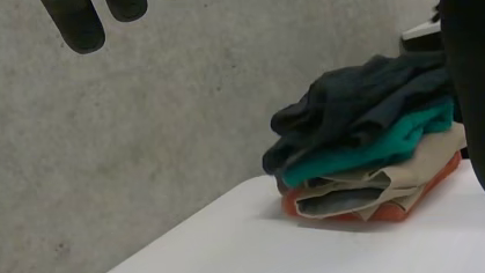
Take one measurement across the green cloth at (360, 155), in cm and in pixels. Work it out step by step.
Physical size ≈ 24.1 cm
Endpoints: (288, 186), (452, 117)
Size in pixels = √((452 − 288)² + (186 − 117)²) = 178 px
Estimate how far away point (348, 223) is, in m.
0.62
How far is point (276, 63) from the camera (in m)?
1.13
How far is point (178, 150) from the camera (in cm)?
88.1
